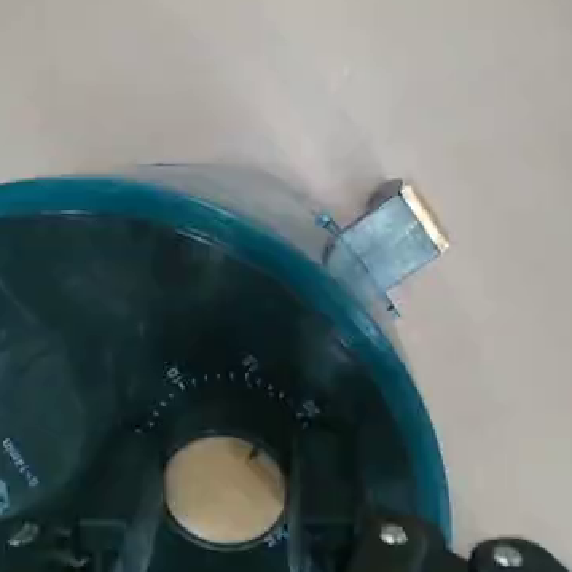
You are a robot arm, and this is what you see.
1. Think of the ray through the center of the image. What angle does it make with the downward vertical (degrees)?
9
